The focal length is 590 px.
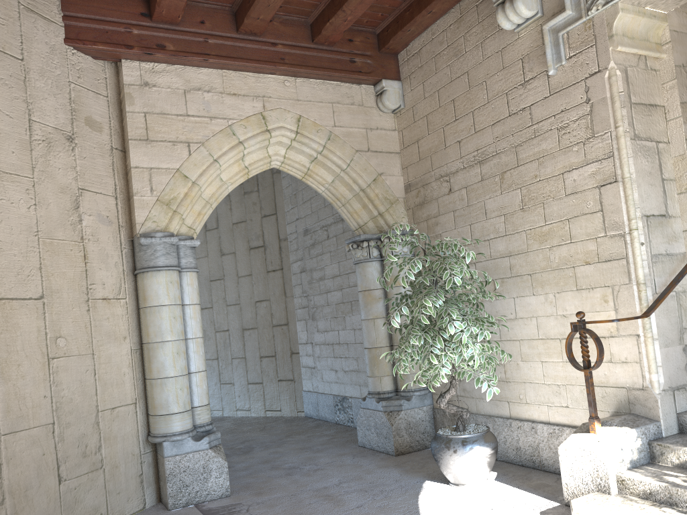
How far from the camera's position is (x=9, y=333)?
3046mm

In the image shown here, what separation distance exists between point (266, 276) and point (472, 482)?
14.2 ft

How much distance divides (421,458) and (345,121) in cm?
264

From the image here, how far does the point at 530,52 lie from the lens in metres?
3.59

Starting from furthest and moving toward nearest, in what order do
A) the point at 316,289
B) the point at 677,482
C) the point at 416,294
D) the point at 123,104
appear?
the point at 316,289 > the point at 123,104 > the point at 416,294 > the point at 677,482

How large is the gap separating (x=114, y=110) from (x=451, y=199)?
242 cm

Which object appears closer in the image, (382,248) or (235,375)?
(382,248)

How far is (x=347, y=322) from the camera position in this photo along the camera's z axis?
19.4ft

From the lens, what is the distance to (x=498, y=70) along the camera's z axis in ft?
12.6

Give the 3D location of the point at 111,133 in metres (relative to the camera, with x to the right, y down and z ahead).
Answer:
(-1.54, -1.01, 3.95)

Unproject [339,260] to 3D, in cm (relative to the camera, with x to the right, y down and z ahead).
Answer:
(-4, -25, 596)

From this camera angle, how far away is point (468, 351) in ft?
10.7

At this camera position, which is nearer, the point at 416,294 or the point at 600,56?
the point at 600,56

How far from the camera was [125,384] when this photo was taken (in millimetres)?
3778

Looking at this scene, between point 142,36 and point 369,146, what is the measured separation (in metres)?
1.82

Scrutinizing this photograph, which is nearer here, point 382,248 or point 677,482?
point 677,482

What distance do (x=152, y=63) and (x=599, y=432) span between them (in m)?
3.56

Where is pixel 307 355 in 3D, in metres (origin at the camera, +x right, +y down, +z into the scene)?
(-0.41, 0.80, 6.81)

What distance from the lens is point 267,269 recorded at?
7.27m

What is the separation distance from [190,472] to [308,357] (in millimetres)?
3064

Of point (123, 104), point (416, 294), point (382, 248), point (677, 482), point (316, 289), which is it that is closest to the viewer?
point (677, 482)

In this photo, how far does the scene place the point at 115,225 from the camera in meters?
3.87

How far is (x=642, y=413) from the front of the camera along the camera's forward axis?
3.09 metres
